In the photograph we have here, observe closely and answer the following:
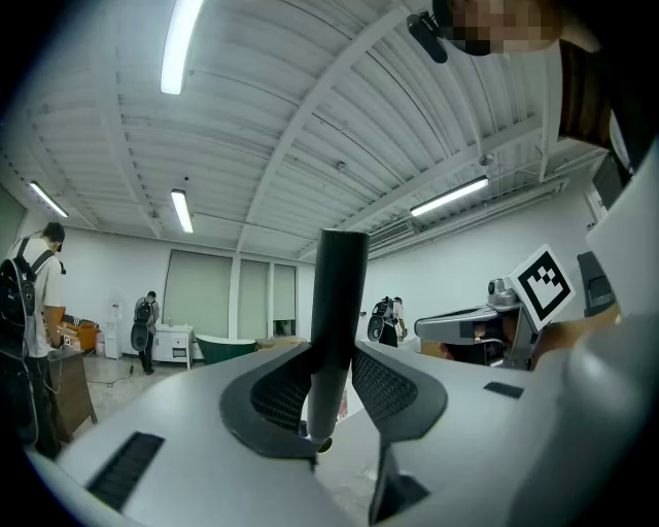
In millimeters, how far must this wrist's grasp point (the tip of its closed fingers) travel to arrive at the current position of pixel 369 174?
2257

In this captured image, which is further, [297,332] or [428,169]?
[297,332]

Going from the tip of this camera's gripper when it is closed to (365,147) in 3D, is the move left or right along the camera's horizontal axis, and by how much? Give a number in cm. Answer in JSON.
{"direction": "right", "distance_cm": 40.5}

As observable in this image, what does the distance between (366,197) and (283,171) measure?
51.62 inches

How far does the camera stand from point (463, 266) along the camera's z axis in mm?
2535

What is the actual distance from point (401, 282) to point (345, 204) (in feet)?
7.70

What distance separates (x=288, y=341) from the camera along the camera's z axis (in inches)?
109.65

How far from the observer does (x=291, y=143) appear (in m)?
1.41

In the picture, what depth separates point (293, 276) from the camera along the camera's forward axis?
4713 mm

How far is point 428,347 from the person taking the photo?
7.058 feet

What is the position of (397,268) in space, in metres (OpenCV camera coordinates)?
(1.738, 0.062, 3.707)

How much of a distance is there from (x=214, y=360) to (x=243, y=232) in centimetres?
261.9

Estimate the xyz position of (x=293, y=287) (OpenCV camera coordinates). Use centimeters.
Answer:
(-104.2, 66.8, 461.2)

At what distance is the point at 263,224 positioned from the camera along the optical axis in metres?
2.98

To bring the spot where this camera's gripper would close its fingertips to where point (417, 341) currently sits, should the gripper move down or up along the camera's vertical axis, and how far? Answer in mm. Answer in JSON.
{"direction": "down", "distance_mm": 1584}

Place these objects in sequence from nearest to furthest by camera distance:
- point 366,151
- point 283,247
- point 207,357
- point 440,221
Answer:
point 366,151 → point 207,357 → point 440,221 → point 283,247

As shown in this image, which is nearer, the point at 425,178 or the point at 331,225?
the point at 425,178

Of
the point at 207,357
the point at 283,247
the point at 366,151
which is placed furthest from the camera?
the point at 283,247

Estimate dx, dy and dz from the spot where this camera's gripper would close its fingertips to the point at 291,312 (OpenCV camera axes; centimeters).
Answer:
(-107.7, 131.7, 427.8)

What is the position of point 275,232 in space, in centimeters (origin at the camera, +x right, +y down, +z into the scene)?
(-116.3, -73.8, 327.8)

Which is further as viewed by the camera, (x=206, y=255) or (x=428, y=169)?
(x=206, y=255)

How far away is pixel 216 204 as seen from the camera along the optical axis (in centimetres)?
217.2

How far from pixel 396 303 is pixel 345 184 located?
2184mm

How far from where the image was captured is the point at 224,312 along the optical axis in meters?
3.28

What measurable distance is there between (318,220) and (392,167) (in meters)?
1.66

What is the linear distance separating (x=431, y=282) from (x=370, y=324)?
1686mm

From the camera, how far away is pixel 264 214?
265.8 centimetres
